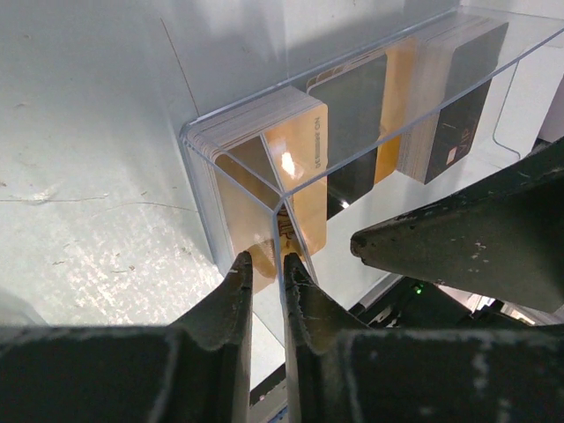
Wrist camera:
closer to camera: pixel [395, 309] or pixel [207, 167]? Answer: pixel [207, 167]
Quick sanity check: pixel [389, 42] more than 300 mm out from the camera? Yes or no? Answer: no
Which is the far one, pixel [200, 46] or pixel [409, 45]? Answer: pixel [409, 45]
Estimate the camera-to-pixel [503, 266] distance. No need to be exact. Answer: 123 mm
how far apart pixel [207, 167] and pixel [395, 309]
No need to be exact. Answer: 326 mm
